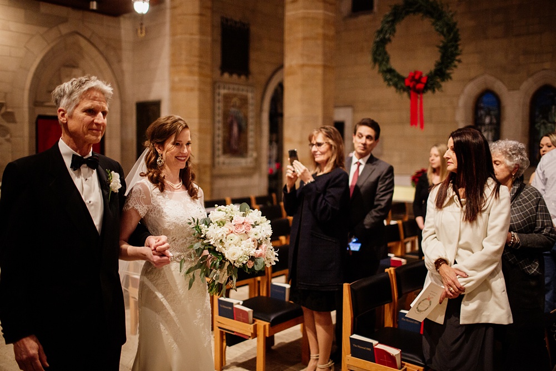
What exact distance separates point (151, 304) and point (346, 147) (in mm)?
9570

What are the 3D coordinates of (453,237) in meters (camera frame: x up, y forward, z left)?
(-0.27, 2.38, -0.91)

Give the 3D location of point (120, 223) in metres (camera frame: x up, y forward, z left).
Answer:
(-0.19, 2.27, 0.77)

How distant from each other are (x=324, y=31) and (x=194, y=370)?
18.0 feet

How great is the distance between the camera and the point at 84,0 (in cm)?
748

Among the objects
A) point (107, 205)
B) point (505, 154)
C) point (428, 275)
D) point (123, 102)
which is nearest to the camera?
point (107, 205)

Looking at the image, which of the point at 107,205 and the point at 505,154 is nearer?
the point at 107,205

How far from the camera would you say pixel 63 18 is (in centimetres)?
784

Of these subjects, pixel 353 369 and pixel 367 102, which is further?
pixel 367 102

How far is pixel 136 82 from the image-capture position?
894cm

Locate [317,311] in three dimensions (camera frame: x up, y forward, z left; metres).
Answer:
(-0.86, 3.15, -0.27)

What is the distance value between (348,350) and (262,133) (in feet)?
24.4

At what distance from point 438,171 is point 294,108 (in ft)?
8.57

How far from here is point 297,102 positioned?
265 inches

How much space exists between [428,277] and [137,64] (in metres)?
7.84

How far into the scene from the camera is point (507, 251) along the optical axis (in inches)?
117

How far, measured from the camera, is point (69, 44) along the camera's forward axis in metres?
8.04

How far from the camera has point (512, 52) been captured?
929 centimetres

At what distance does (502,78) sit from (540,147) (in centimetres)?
547

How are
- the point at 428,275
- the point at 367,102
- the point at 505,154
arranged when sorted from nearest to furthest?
the point at 428,275 → the point at 505,154 → the point at 367,102

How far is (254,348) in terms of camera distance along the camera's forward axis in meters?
4.03

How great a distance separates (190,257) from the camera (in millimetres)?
2404

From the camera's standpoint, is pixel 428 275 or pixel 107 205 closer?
pixel 107 205
